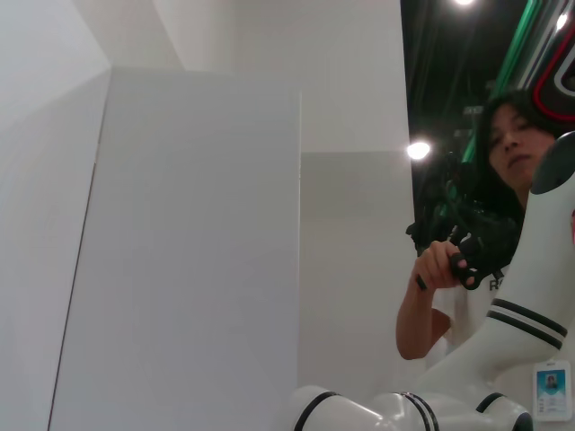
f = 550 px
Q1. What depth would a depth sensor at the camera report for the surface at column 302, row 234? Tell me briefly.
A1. About 197 cm.

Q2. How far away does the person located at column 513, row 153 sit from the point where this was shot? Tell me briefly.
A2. It's 118 cm away.

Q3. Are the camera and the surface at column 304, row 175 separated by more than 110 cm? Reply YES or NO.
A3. YES

